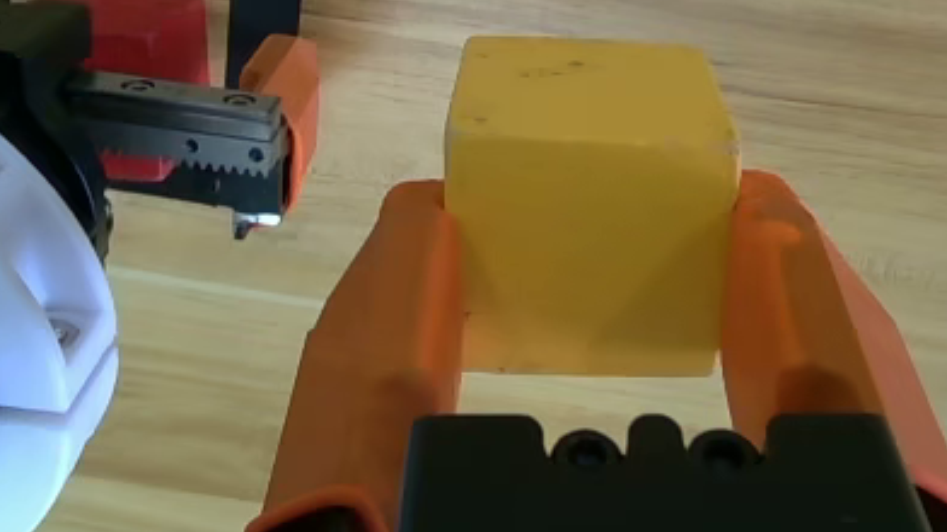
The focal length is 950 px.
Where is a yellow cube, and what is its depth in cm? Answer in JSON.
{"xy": [588, 148], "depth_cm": 12.9}
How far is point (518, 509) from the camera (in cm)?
7.3
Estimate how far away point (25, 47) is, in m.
0.167
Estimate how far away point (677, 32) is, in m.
0.270
